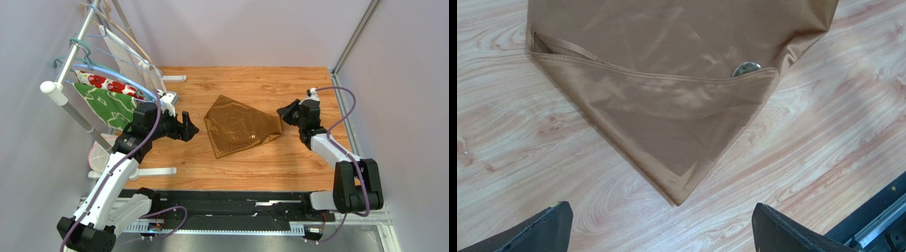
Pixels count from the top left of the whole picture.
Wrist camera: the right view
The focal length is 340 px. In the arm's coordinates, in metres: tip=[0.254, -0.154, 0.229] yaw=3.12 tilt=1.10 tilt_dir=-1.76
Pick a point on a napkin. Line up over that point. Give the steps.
Napkin: pixel (677, 40)
Spot straight below the gripper: (594, 225)
Offset right in the image: about 0.089 m
Offset up in the image: about 0.229 m
Image right, in the arm's axes = (cos(yaw), sin(yaw)) = (cos(3.12), sin(3.12)) = (-1.000, 0.022)
Image up, in the arm's axes = (-sin(yaw), cos(yaw)) = (-0.022, -1.000)
Move = offset right * image right + offset up * image up = 0.089 * (-1.000, 0.022) + 0.229 * (-0.022, -1.000) = (-0.094, -0.227) m
New position = tip + move = (0.254, -0.154) + (-0.094, -0.227) = (0.160, -0.381) m
Length of the move = sqrt((-0.094)^2 + (-0.227)^2) = 0.246 m
Lined up to begin with (within 0.02 m)? 0.246 >= 0.02, so no
